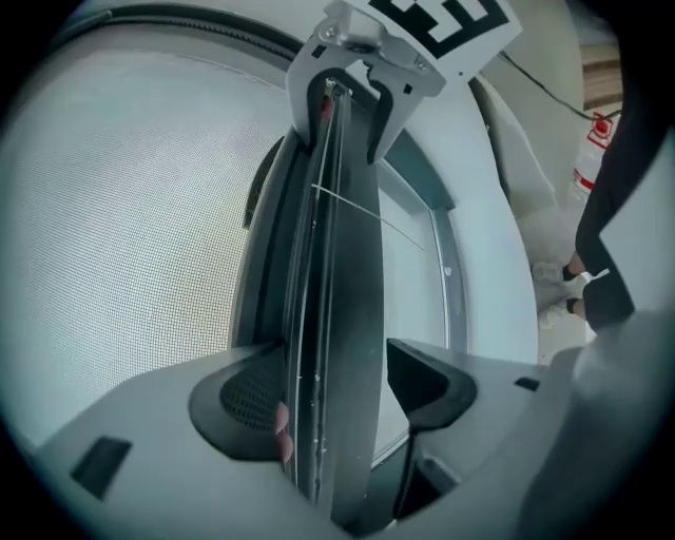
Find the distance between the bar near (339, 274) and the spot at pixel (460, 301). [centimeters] 67.1 centimeters
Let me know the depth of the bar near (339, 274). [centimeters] 11.9 centimeters
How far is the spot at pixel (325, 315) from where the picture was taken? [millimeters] 107 millimeters
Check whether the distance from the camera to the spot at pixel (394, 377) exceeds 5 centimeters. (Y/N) Y
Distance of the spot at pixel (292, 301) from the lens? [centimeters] 9.7 centimeters
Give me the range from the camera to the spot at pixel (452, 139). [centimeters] 38.1 centimeters
